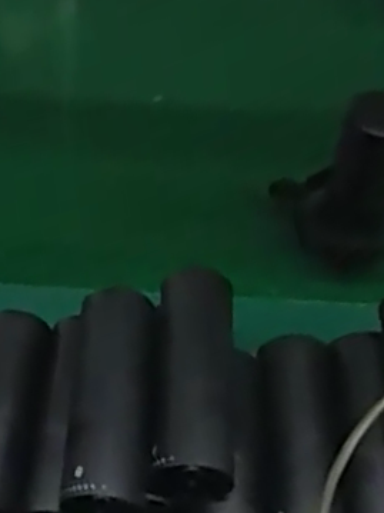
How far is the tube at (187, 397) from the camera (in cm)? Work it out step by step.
Endpoints: (192, 267), (192, 497)
True span ≈ 16.3 cm
Span in the image = 497 - 267 = 230 px
Focal length ≈ 800 px
Distance from the camera = focal length * true span / span in the image = 800 * 16.3 / 230 = 56.7 cm
